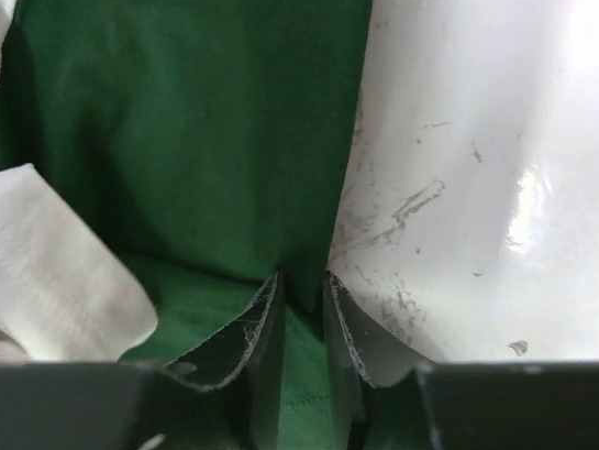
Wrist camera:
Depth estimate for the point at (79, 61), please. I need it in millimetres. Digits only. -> 149
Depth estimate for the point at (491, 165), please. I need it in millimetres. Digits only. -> 121
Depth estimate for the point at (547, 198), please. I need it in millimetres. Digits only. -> 118
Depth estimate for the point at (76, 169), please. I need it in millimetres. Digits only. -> 158
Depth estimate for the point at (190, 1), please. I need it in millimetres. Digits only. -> 129
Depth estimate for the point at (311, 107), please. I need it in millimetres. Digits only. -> 128
